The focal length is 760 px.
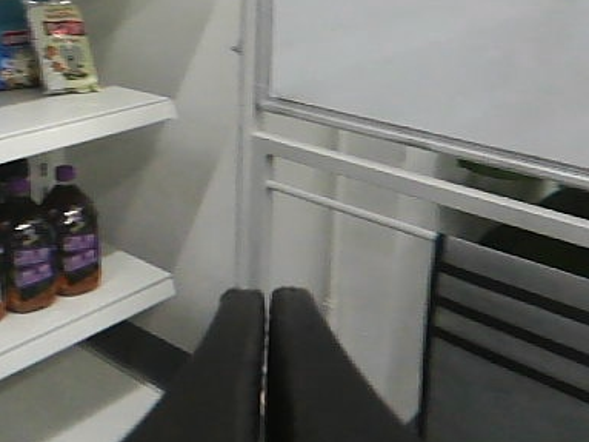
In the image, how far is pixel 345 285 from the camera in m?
1.355

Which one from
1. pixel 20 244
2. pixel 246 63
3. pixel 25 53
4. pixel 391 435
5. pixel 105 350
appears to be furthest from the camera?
pixel 105 350

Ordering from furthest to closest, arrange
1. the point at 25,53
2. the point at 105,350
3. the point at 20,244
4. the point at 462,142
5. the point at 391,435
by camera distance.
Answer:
the point at 105,350, the point at 25,53, the point at 20,244, the point at 462,142, the point at 391,435

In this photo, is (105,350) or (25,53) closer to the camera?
(25,53)

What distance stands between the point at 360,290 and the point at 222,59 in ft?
1.592

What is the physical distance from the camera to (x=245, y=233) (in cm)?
96.4

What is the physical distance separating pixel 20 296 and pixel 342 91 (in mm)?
602

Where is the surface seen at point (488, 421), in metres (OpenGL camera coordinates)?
(0.207, -0.214, -0.856)

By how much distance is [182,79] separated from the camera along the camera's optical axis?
4.764 ft

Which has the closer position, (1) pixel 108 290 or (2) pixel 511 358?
(2) pixel 511 358

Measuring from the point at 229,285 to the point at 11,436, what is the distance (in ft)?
1.574

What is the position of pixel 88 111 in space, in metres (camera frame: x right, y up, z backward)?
(-0.309, 0.163, -1.124)

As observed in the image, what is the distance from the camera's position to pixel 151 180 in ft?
5.193

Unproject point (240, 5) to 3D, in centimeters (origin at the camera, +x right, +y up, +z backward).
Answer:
(-6.3, 25.3, -87.6)

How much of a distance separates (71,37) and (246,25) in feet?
1.530

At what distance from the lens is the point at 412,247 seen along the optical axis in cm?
126.2

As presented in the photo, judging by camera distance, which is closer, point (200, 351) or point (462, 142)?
point (200, 351)

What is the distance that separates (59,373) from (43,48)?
0.632 meters

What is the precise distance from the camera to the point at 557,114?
2.402 ft

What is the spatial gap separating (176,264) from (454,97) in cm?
95.2

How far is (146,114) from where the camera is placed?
1178mm

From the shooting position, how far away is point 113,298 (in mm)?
1237

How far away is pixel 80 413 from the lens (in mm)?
1373
